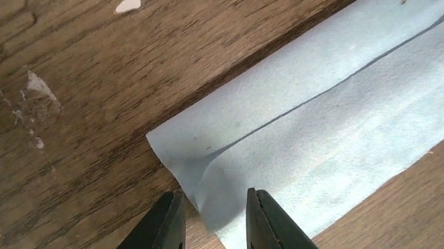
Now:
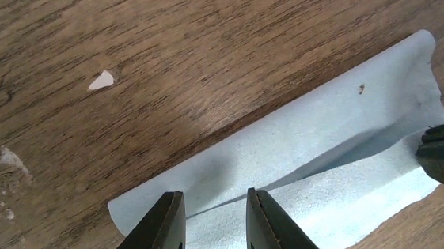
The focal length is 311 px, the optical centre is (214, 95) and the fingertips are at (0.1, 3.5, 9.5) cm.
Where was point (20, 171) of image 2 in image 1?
[47, 98]
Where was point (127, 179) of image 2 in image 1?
[157, 109]
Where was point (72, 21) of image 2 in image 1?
out of view
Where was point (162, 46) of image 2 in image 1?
out of view
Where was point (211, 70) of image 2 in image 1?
out of view
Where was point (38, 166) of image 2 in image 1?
[66, 93]
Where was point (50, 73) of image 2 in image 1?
out of view
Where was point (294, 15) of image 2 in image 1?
out of view
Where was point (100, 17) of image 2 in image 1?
out of view
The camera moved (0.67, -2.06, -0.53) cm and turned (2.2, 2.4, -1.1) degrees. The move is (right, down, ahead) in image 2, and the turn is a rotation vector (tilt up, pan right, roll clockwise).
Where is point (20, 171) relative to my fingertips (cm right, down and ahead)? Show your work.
Match in image 1: (47, 98)
Lens distortion: small
With the camera's turn undone = (47, 98) rotated by (-2.2, -2.4, 1.1) degrees = (30, 107)
Disparity in y = 107 - 171 = -64 px
Pixels from centre = 107 - 95 = 12 px
Depth = (focal length × move down - pixels from centre × move ahead) / disparity = (311 × (-2.06) - 12 × (-0.53)) / (-64) = (-640.66 - (-6.36)) / (-64) = -634.3 / (-64) = 9.9 cm
Right of the camera = (x - centre x) × depth / focal length = (20 - 214) × 9.9 / 311 = -6.2 cm
Down from the camera = (y - centre y) × depth / focal length = (171 - 95) × 9.9 / 311 = 2.4 cm
Offset = (right, down, depth) - fingertips = (-6.2, 2.4, 9.9) - (0.1, 3.5, 9.5) = (-6.3, -1.1, 0.4) cm
Would closing now pinch that exact spot? no
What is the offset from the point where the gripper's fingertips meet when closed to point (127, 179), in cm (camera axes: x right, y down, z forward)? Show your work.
Match in image 1: (157, 109)
Lens distortion: small
With the camera's turn undone = (157, 109) rotated by (-2.2, -2.4, 1.1) degrees = (143, 120)
Disparity in y = 120 - 179 = -59 px
Pixels from centre = 120 - 95 = 25 px
Depth = (focal length × move down - pixels from centre × move ahead) / disparity = (311 × (-2.06) - 25 × (-0.53)) / (-59) = (-640.66 - (-13.25)) / (-59) = -627.41 / (-59) = 10.6 cm
Right of the camera = (x - centre x) × depth / focal length = (127 - 214) × 10.6 / 311 = -3.0 cm
Down from the camera = (y - centre y) × depth / focal length = (179 - 95) × 10.6 / 311 = 2.9 cm
Offset = (right, down, depth) - fingertips = (-3.0, 2.9, 10.6) - (0.1, 3.5, 9.5) = (-3.1, -0.6, 1.1) cm
Would closing now pinch that exact spot? maybe
